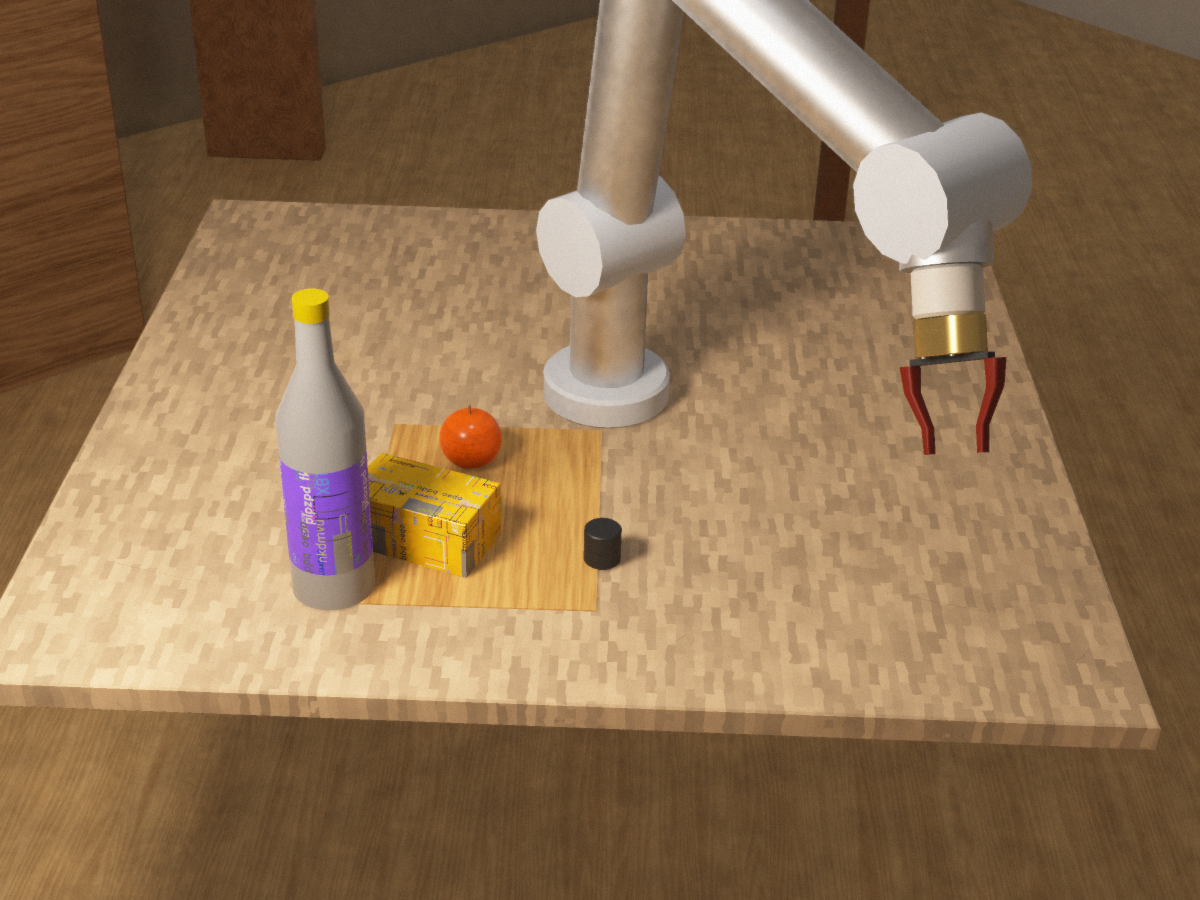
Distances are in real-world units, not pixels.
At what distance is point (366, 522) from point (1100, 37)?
406.3 centimetres

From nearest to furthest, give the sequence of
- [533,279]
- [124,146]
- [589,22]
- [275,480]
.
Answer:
[275,480] → [533,279] → [124,146] → [589,22]

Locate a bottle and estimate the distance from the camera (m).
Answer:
(324, 469), 1.415 m

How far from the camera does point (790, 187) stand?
3980mm

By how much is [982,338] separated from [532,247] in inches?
32.91

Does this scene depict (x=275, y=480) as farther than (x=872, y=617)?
Yes

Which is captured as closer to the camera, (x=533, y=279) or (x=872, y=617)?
(x=872, y=617)

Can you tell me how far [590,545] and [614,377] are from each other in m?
0.274

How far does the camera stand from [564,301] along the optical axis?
2003 mm

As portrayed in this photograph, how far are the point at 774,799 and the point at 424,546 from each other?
3.059 feet

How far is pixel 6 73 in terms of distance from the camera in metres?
2.845

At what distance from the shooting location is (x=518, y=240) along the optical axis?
2.138 m

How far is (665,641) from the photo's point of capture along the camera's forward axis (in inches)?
58.12

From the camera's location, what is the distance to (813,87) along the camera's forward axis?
1.432 meters

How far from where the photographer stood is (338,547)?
4.799 ft

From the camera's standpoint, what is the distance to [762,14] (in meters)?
1.439

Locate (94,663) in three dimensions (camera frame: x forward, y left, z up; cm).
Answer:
(143.3, 43.9, -18.5)

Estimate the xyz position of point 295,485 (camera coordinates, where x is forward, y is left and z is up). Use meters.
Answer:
(1.430, 0.264, -0.031)
